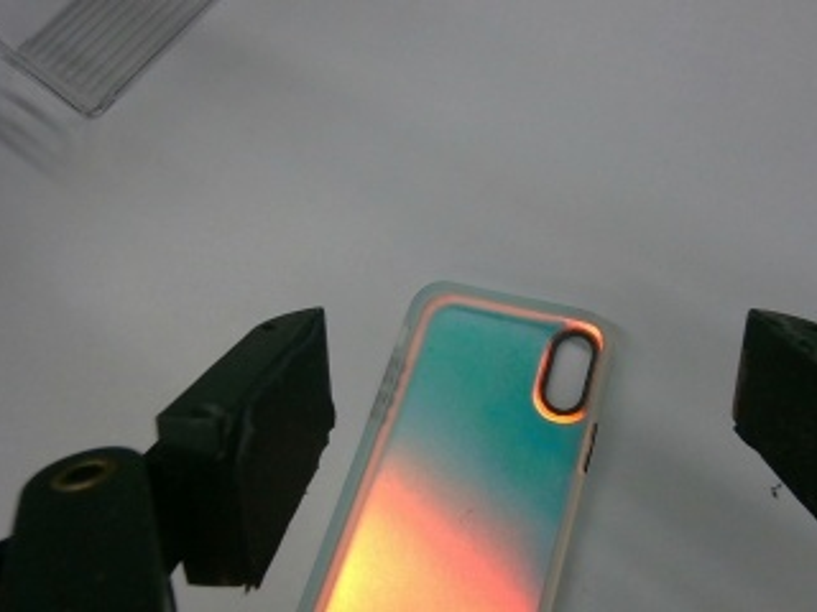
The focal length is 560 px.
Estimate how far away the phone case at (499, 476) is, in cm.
18.8
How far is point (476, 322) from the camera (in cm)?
20.1
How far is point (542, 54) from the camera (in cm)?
24.4
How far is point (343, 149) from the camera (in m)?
0.247
